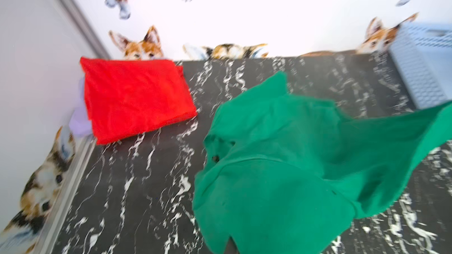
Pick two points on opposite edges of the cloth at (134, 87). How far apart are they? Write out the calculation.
Actual span ~ 18.5 cm
Endpoints: (126, 60), (147, 131)
Span in the image = sqrt((147 - 126)**2 + (131 - 60)**2) = 74 px
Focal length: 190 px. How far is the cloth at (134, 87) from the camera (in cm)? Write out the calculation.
Distance from the camera = focal length * actual span / span in the image = 190 * 18.5 / 74 = 47.5 cm
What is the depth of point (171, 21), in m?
0.550
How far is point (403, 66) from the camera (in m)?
0.588
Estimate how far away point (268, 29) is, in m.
0.592
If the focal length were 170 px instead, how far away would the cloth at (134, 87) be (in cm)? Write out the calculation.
Distance from the camera = focal length * actual span / span in the image = 170 * 18.5 / 74 = 42.5 cm
